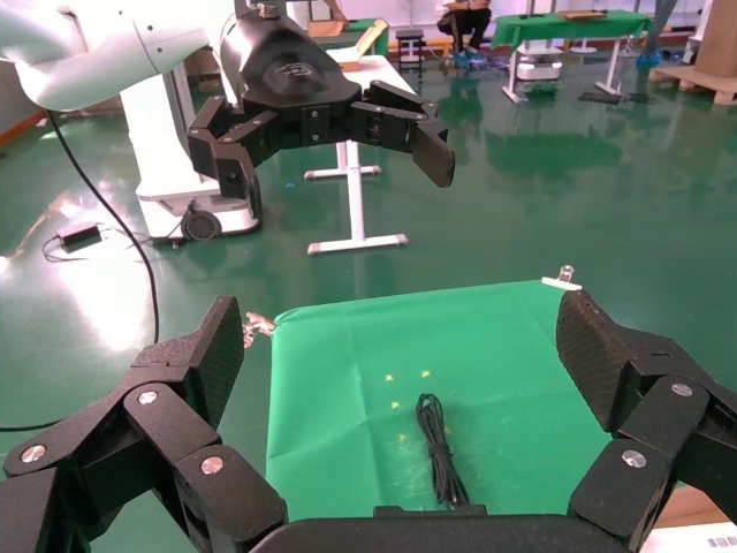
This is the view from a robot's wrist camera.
(1) How far away does the point at [325, 270] sit from the point where this was shot? A rough figure will do. Use a full sentence.
Solution: The camera is separated from the point at [325, 270] by 1.3 m.
(2) Guess how far the point at [674, 274] is from the lens. A rough figure will do. Use a full sentence.
Solution: From where the picture was taken, the point at [674, 274] is about 1.1 m away.
(3) I'd like the distance from the camera to the point at [726, 237]. A rough figure will do. Use a full sentence.
Solution: The image puts the point at [726, 237] at a depth of 1.3 m.
